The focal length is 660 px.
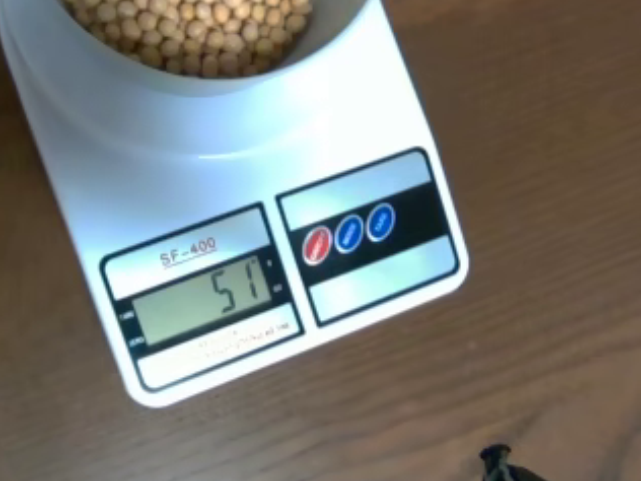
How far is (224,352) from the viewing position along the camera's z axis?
0.828 feet

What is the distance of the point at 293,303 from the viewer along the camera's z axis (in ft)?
0.86

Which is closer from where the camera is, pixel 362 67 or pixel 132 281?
pixel 132 281

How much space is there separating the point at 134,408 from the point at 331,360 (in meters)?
0.09

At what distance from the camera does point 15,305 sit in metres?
0.24

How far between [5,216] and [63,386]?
72 millimetres

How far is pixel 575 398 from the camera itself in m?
0.32

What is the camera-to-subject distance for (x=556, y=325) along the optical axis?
0.32m

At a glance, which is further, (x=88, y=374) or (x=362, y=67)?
(x=362, y=67)

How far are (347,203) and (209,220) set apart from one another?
5.7 cm

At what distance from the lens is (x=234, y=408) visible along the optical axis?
0.876 feet

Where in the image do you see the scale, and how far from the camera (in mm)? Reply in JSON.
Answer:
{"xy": [157, 167], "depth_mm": 244}

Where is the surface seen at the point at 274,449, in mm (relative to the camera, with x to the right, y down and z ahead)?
(-19, 87, 270)

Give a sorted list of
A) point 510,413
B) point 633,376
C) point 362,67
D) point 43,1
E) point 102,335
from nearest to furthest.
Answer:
point 43,1, point 102,335, point 362,67, point 510,413, point 633,376

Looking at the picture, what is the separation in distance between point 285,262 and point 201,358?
0.05 m

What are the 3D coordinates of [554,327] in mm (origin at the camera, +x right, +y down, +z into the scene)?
(104, 40, 319)

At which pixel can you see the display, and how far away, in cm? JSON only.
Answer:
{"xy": [203, 301], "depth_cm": 25.0}

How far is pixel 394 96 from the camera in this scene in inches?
11.13

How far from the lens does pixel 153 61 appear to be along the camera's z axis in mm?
222
